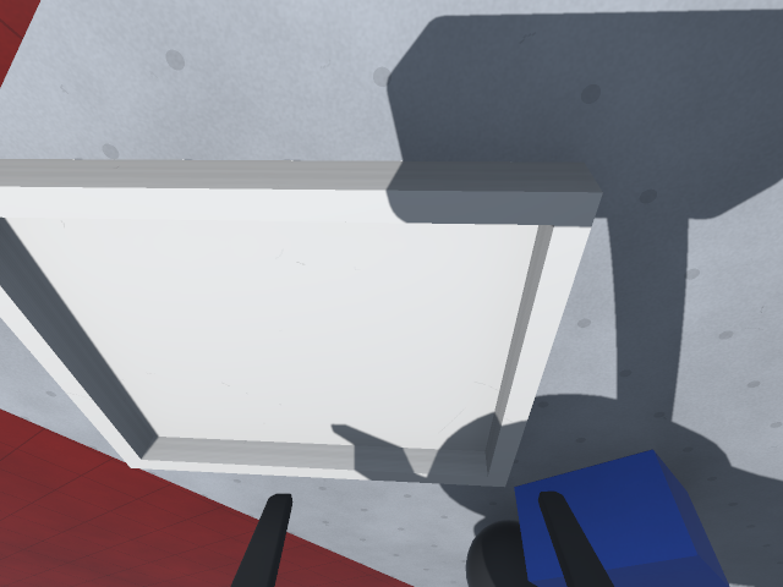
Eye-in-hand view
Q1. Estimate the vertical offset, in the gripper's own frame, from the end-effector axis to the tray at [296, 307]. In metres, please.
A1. 0.046m up

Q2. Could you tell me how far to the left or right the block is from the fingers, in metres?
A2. 0.068m right

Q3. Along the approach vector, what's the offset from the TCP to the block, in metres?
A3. 0.013m

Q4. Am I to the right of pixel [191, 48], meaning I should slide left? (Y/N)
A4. Y

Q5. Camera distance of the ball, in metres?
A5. 0.169m

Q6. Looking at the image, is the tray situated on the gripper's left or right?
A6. left

